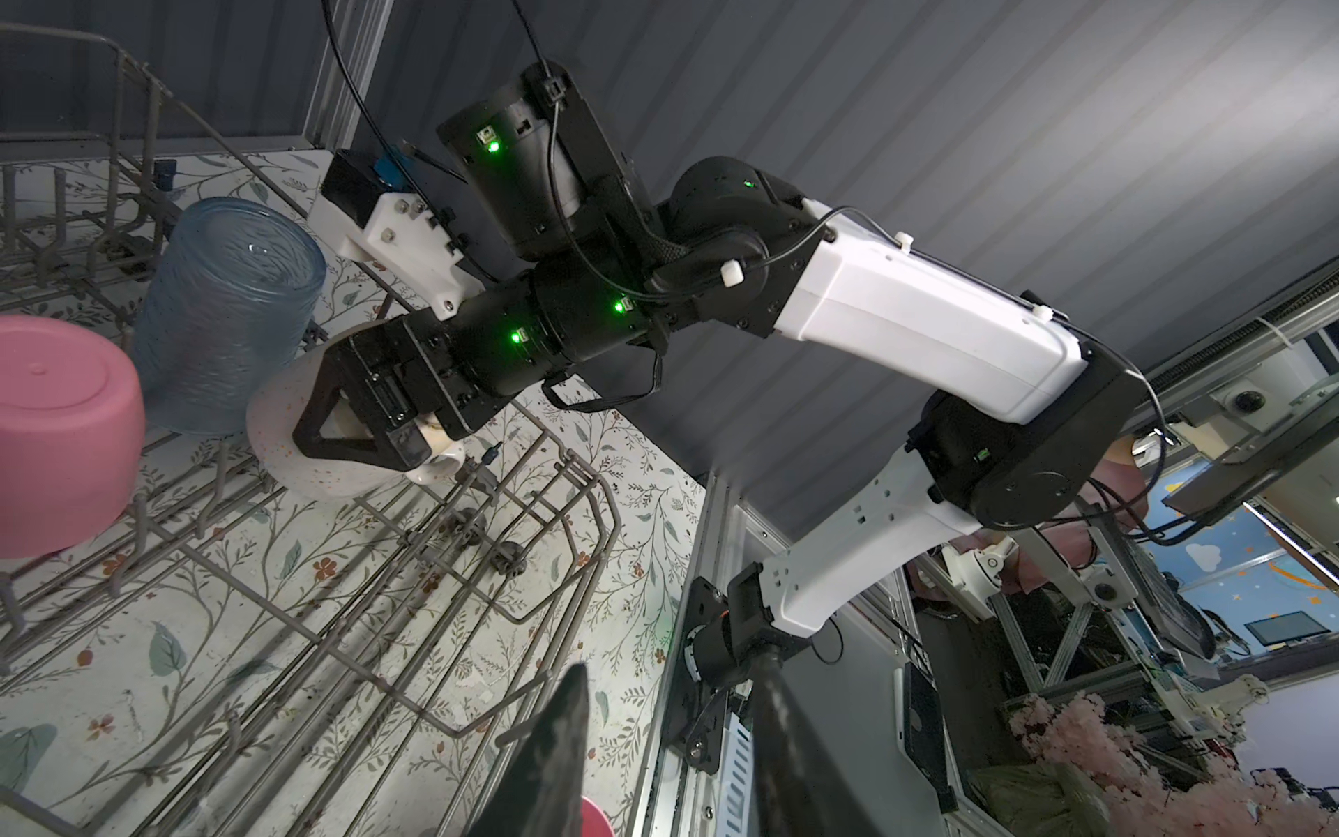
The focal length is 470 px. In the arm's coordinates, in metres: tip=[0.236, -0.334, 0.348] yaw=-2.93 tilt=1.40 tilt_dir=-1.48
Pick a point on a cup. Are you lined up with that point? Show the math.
Cup: at (314, 478)
Where the gripper would land if lowered straight down: below the image
Gap right in the image ≈ -0.109 m
Gap up in the image ≈ 0.167 m
Image right, in the arm's axes = (cos(yaw), sin(yaw)) = (cos(-2.93), sin(-2.93)) = (-0.978, -0.210)
Image up, in the arm's axes = (-sin(yaw), cos(yaw)) = (0.210, -0.978)
Move = gap right × image right + gap up × image up = -0.109 × (-0.978, -0.210) + 0.167 × (0.210, -0.978) = (0.142, -0.140) m
Target = tip + move = (0.236, -0.334) + (0.142, -0.140) = (0.378, -0.474) m
Length of the move = √(0.142² + (-0.140)²) = 0.199 m
Lined up (within 0.02 m)? 0.199 ≥ 0.02, so no
